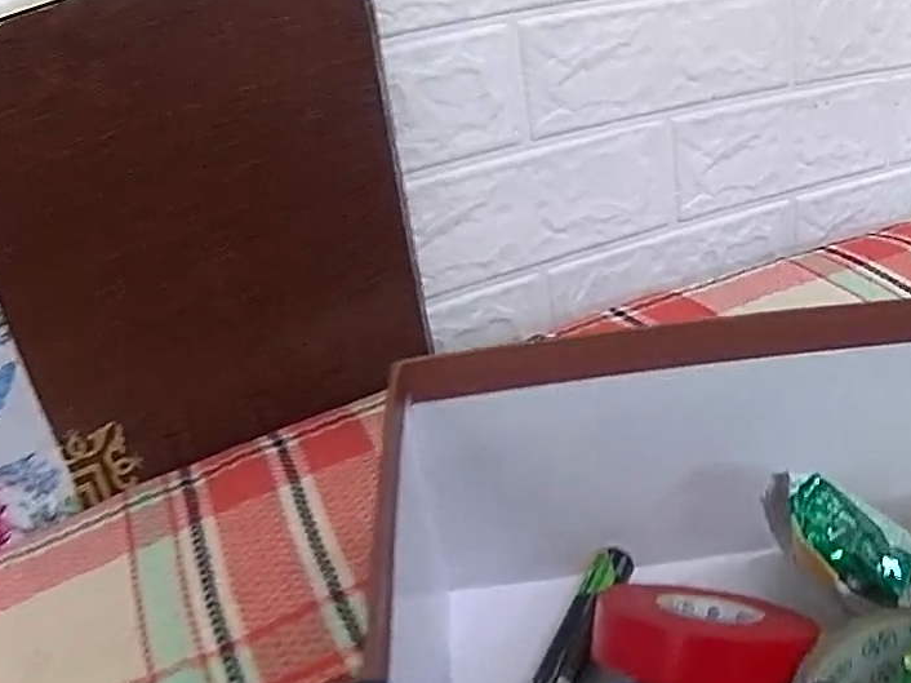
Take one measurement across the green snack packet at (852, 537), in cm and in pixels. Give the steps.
Physical span ≈ 2.9 cm
Opposite edges: (822, 580), (875, 508)
Span in pixels = √((875 − 822)² + (580 − 508)²) = 89 px
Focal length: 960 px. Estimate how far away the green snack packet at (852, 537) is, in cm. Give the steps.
Depth = focal length × physical span / span in pixels = 960 × 2.9 / 89 = 31.3 cm
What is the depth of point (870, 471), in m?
0.355
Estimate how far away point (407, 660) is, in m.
0.246
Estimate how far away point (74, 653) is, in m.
0.348
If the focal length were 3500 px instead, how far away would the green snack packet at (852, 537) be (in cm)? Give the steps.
Depth = focal length × physical span / span in pixels = 3500 × 2.9 / 89 = 114.0 cm
